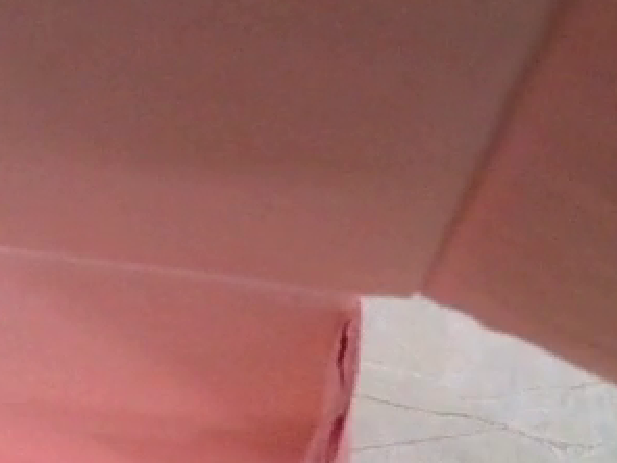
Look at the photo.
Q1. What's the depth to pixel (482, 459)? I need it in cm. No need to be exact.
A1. 18

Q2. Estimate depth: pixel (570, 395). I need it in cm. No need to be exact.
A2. 19

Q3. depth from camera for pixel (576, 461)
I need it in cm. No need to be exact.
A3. 18

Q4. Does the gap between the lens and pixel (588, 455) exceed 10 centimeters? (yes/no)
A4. yes

